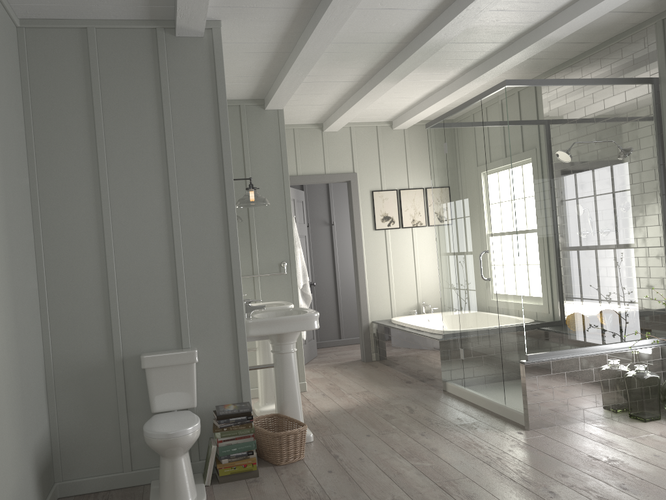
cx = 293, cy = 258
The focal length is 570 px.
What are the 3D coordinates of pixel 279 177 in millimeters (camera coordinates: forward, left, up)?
(5444, 126, 772)

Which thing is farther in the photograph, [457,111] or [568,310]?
[457,111]

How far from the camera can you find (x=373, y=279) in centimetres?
671

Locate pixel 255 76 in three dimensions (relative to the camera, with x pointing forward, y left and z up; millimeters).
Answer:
(4720, 301, 1497)

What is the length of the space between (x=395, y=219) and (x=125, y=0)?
4.26 metres

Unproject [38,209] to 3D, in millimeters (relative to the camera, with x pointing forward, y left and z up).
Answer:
(3331, 1476, 284)

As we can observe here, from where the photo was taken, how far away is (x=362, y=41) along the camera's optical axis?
4.13 metres

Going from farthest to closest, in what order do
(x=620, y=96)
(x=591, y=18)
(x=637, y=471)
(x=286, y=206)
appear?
(x=286, y=206)
(x=620, y=96)
(x=591, y=18)
(x=637, y=471)

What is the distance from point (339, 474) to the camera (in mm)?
3346

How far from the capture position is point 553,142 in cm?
396

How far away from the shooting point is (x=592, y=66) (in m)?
4.72

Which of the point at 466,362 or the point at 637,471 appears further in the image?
the point at 466,362

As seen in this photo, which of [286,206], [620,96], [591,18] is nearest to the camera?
[591,18]

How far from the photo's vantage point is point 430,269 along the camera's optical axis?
6860 mm

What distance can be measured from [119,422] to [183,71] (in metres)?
2.15

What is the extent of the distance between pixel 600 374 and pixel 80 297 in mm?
3464

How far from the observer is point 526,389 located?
384cm

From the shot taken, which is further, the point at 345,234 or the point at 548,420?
the point at 345,234

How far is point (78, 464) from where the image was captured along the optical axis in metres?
3.36

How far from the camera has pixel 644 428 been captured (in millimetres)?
3705

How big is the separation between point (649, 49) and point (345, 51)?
2190mm

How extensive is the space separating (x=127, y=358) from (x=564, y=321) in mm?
2913

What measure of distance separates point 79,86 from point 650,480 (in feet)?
12.4
